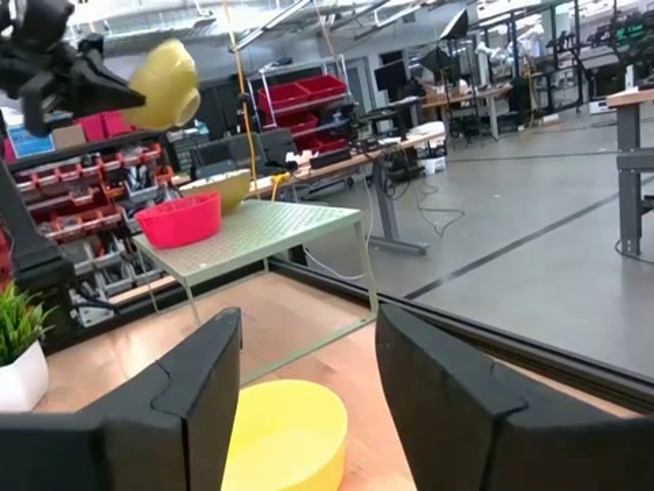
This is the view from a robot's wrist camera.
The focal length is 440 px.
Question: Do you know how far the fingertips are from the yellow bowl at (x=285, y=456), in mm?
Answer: Approximately 283 mm.

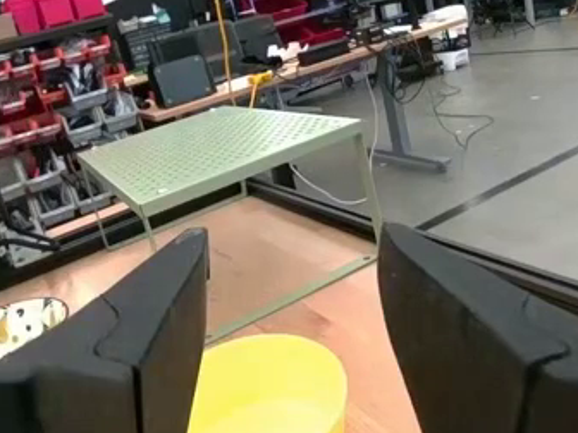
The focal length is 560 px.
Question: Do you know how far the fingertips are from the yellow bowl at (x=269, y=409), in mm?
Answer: Approximately 294 mm.

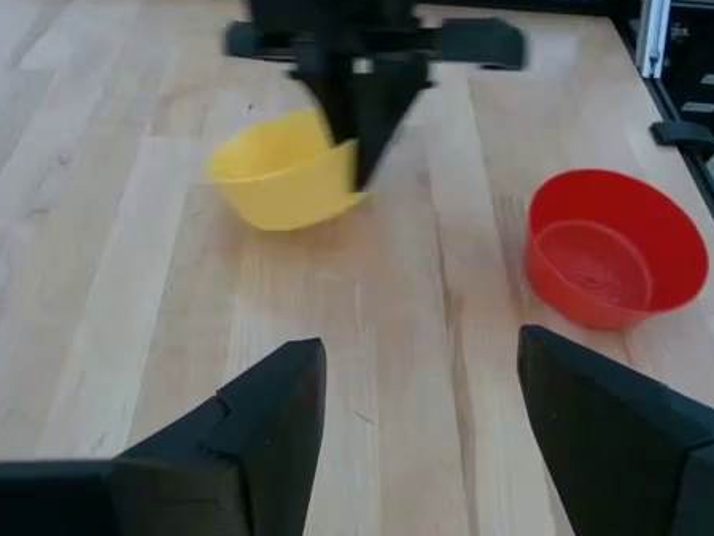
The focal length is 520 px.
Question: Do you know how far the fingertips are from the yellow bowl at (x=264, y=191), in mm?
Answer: Approximately 220 mm.

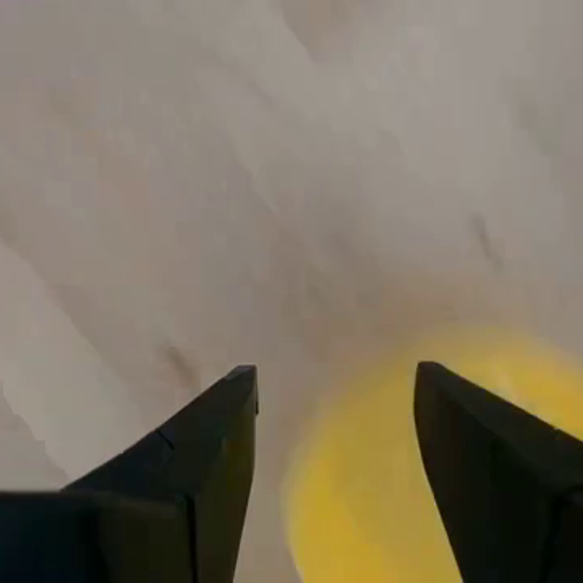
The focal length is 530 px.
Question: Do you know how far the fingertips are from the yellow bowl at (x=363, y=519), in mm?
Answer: Approximately 148 mm.

